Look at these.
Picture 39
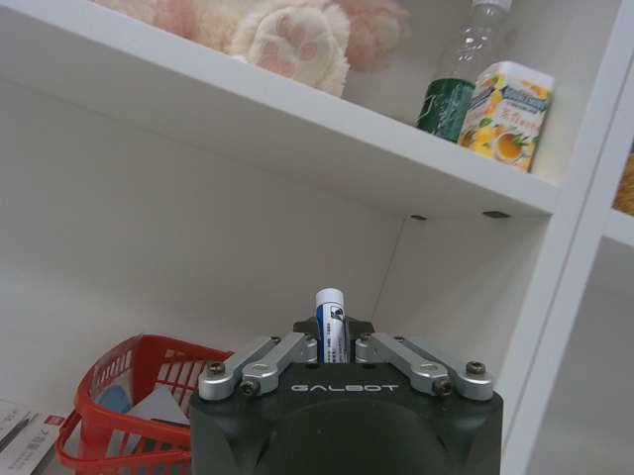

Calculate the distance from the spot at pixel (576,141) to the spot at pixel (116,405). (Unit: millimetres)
~416 mm
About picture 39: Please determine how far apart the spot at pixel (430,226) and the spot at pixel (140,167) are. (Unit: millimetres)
~314 mm
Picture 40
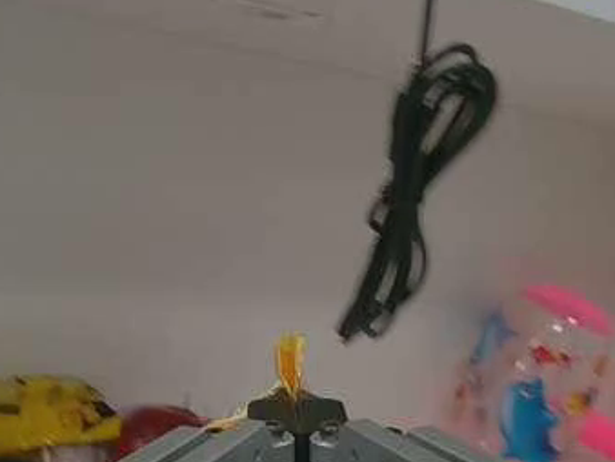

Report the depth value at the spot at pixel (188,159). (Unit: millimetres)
~519 mm
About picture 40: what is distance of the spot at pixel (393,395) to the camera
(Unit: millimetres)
~620 mm
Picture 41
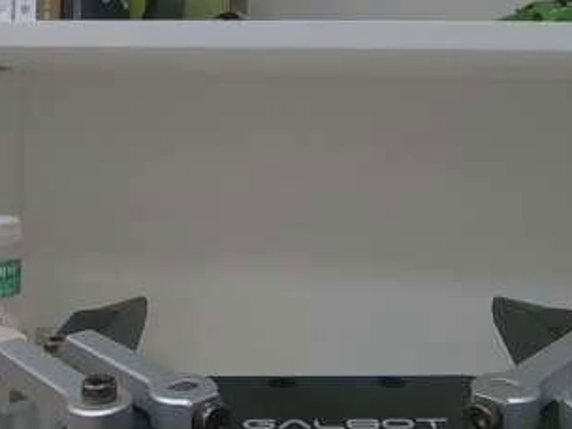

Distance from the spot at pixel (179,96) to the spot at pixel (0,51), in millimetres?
~208 mm
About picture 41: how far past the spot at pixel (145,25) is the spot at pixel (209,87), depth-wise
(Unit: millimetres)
~236 mm
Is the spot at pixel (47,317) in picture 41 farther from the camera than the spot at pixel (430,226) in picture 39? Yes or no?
yes
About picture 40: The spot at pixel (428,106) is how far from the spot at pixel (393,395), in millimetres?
~391 mm
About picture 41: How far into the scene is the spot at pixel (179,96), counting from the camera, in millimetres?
~720 mm
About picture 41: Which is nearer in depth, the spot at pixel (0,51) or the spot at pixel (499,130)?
the spot at pixel (0,51)
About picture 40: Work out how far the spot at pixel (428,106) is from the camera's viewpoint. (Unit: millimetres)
~280 mm
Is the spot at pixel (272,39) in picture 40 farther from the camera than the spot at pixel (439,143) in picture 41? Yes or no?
no
